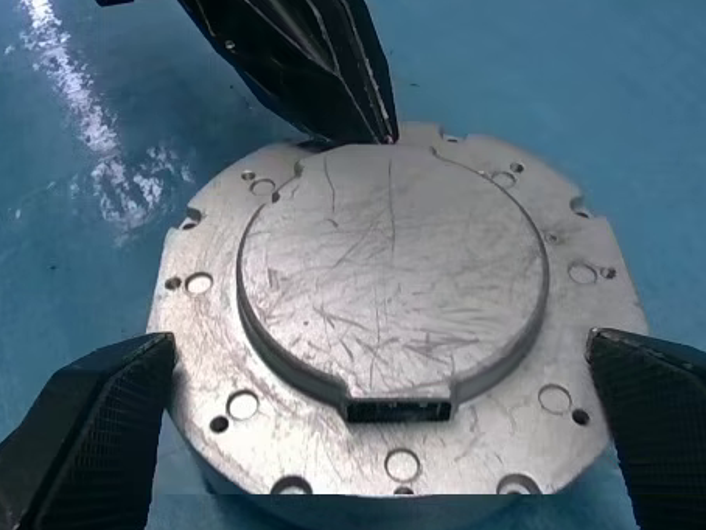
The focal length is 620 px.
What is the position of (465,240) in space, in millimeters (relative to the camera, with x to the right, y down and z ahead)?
(19, -4, 108)

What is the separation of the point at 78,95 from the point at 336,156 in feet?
0.45

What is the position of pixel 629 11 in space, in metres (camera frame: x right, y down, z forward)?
(0.103, -0.095, 0.237)

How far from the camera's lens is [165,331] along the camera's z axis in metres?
0.09

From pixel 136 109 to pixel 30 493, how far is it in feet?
0.56

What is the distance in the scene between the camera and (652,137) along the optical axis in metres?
0.19

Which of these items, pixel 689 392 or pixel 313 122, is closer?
pixel 689 392

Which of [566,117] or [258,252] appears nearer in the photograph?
[258,252]

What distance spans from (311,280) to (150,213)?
0.297 feet

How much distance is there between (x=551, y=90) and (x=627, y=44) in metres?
0.04

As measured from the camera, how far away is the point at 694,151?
18.8cm

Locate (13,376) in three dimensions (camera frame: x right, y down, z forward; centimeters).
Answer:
(-8.2, 2.7, 14.1)

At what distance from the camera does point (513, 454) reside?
3.59 inches

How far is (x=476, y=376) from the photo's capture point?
0.09 metres

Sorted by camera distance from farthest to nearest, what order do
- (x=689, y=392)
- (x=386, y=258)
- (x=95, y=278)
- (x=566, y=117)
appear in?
(x=566, y=117), (x=95, y=278), (x=386, y=258), (x=689, y=392)

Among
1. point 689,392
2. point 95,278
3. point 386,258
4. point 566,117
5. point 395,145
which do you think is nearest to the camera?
point 689,392

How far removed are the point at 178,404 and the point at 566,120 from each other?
0.16 meters

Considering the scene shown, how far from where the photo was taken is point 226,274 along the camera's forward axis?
111 mm

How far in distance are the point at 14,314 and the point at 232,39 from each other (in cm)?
9.0

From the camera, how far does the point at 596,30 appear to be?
22.9 centimetres

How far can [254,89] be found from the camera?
13.6 cm

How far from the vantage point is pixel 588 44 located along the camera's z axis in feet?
0.73

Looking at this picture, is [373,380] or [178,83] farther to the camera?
[178,83]
